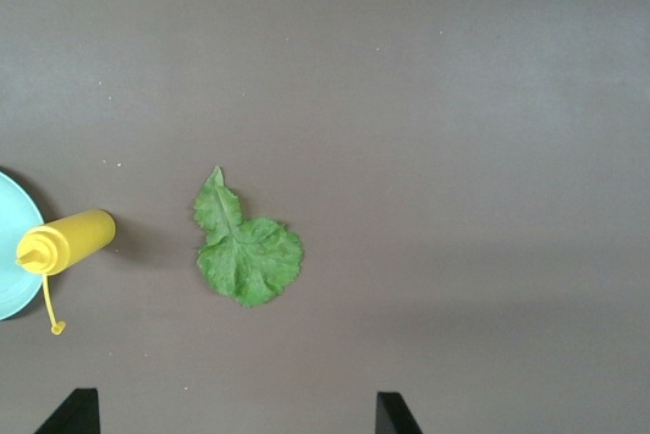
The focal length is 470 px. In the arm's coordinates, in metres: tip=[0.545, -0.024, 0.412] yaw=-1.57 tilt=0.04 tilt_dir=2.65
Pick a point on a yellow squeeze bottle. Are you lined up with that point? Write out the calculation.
Yellow squeeze bottle: at (51, 247)
Going straight down, the gripper lands at: (267, 229)
Offset right in the image ~ -0.191 m
Offset up in the image ~ 0.006 m (measured in the arm's xy plane; from this camera angle, the point appears below the landing spot)
Image right, in the arm's axes = (cos(yaw), sin(yaw)) = (cos(-1.57), sin(-1.57)) = (0.001, -1.000)
Image up, in the arm's axes = (-sin(yaw), cos(yaw)) = (1.000, 0.001)
Move = offset right * image right + offset up * image up = -0.191 * (0.001, -1.000) + 0.006 * (1.000, 0.001) = (0.006, 0.191) m
New position = tip + move = (0.545, -0.024) + (0.006, 0.191) = (0.551, 0.167) m
Distance to move = sqrt(0.006**2 + 0.191**2) = 0.191 m
Lined up (within 0.02 m)? 0.191 >= 0.02, so no
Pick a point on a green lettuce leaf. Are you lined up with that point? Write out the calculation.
Green lettuce leaf: at (249, 259)
Going straight down, the gripper lands at: (267, 229)
Offset right in the image ~ -0.021 m
Offset up in the image ~ -0.037 m
Image right, in the arm's axes = (cos(yaw), sin(yaw)) = (cos(-1.57), sin(-1.57)) = (0.001, -1.000)
Image up, in the arm's axes = (-sin(yaw), cos(yaw)) = (1.000, 0.001)
Move = offset right * image right + offset up * image up = -0.021 * (0.001, -1.000) + (-0.037) * (1.000, 0.001) = (-0.037, 0.021) m
New position = tip + move = (0.545, -0.024) + (-0.037, 0.021) = (0.508, -0.003) m
Distance to move = sqrt((-0.037)**2 + 0.021**2) = 0.043 m
Lined up (within 0.02 m)? 0.043 >= 0.02, so no
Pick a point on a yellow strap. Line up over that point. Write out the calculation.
Yellow strap: at (56, 327)
Going straight down, the gripper lands at: (267, 229)
Offset right in the image ~ -0.208 m
Offset up in the image ~ -0.080 m
Image right, in the arm's axes = (cos(yaw), sin(yaw)) = (cos(-1.57), sin(-1.57)) = (0.001, -1.000)
Image up, in the arm's axes = (-sin(yaw), cos(yaw)) = (1.000, 0.001)
Move = offset right * image right + offset up * image up = -0.208 * (0.001, -1.000) + (-0.080) * (1.000, 0.001) = (-0.080, 0.208) m
New position = tip + move = (0.545, -0.024) + (-0.080, 0.208) = (0.465, 0.184) m
Distance to move = sqrt((-0.080)**2 + 0.208**2) = 0.223 m
Already lined up (within 0.02 m)? 0.223 >= 0.02, so no
